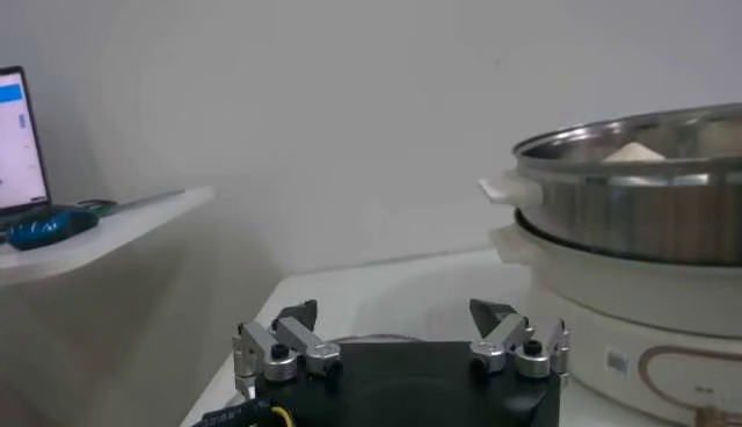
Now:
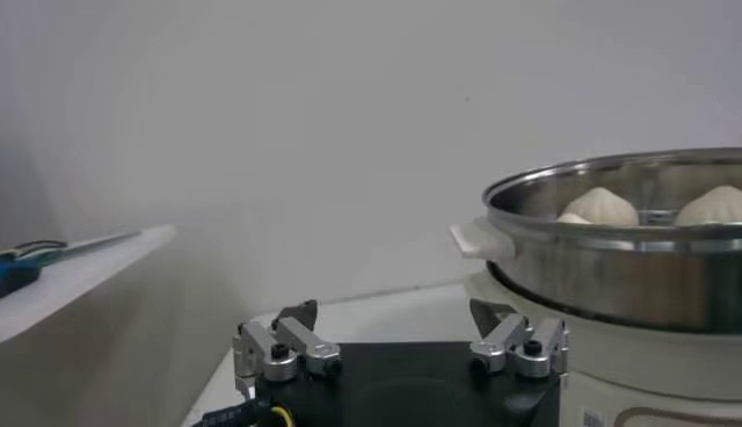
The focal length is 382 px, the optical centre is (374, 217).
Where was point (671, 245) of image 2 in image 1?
[705, 178]
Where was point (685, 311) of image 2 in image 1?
[716, 245]
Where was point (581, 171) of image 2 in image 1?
[616, 129]
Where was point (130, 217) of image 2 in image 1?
[171, 180]
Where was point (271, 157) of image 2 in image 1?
[304, 122]
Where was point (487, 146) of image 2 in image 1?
[518, 111]
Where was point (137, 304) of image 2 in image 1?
[178, 263]
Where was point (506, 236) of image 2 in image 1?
[534, 183]
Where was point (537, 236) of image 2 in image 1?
[565, 179]
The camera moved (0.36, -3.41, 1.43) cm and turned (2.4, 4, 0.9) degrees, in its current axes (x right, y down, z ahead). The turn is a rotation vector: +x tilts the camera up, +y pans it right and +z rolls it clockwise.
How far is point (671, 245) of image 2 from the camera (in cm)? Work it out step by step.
Match in image 1: (705, 178)
Lens distortion: small
Corrected for the turn = (705, 178) rotated by (-2.4, -4, -0.9) degrees = (659, 191)
Shift in y = 191 − 245 = -54 px
Pixels from centre = 191 − 217 = -26 px
Depth = (focal length × move down − pixels from centre × move ahead) ÷ shift = (382 × (-3.41) − (-26) × 1.43) ÷ (-54) = (-1302.62 − (-37.18)) ÷ (-54) = -1265.44 ÷ (-54) = 23.4 cm
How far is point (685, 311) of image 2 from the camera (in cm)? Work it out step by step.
Match in image 1: (716, 245)
Lens distortion: small
Corrected for the turn = (716, 245) rotated by (-2.4, -4, -0.9) degrees = (672, 254)
Shift in y = 254 − 311 = -57 px
Pixels from centre = 254 − 217 = 37 px
Depth = (focal length × move down − pixels from centre × move ahead) ÷ shift = (382 × (-3.41) − 37 × 1.43) ÷ (-57) = (-1302.62 − 52.91) ÷ (-57) = -1355.53 ÷ (-57) = 23.8 cm
